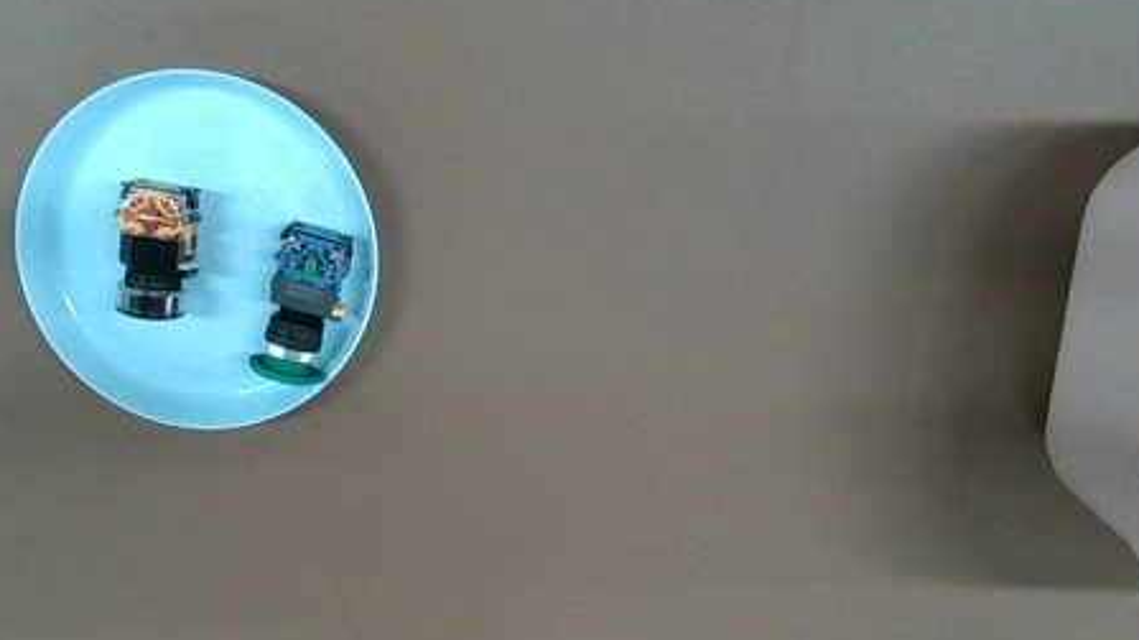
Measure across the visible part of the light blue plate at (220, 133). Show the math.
Real span ≈ 18.2 cm
Opposite edges: (74, 372), (319, 127)
Apparent span = √((319 - 74)² + (372 - 127)²) = 346 px
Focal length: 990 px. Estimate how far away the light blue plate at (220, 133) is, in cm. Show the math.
Depth = focal length · real span / apparent span = 990 · 18.2 / 346 = 52.1 cm
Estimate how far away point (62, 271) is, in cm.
51.6
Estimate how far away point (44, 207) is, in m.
0.503
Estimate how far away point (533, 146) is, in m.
0.497
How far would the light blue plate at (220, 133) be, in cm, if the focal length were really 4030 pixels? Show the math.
Depth = focal length · real span / apparent span = 4030 · 18.2 / 346 = 212.0 cm
